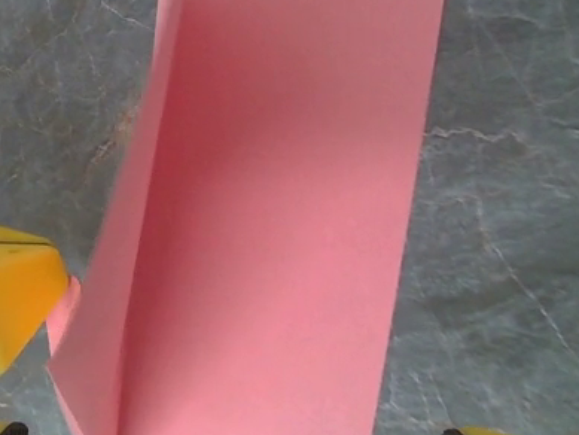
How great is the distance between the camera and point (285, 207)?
0.164 meters

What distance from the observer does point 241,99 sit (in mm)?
170

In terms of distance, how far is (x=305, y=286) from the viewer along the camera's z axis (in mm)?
162

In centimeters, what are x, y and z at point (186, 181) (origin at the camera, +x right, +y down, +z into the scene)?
(-3.3, -1.2, 18.3)

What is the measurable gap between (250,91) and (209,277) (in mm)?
58

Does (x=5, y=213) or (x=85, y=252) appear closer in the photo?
(x=85, y=252)

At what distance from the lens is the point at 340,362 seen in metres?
0.157

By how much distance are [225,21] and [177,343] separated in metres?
0.102

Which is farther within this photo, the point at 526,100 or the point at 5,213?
the point at 5,213

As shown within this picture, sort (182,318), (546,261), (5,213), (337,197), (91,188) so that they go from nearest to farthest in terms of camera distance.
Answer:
(546,261), (337,197), (182,318), (91,188), (5,213)

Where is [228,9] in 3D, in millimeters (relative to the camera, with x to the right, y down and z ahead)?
(-18, -61, 171)

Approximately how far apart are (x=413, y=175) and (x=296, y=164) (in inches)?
1.29

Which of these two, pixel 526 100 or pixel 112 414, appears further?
pixel 112 414

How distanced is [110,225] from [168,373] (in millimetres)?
54

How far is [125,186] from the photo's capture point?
194 mm

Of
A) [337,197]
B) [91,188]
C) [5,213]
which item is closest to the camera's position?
[337,197]

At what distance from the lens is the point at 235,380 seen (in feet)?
0.578

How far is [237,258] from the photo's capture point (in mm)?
174

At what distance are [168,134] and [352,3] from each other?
0.232 feet

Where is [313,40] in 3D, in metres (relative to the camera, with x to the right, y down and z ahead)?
(0.006, -0.047, 0.157)

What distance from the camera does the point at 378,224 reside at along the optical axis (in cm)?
15.0

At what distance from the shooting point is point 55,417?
22.9cm

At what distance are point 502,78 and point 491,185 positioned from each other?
0.077 ft
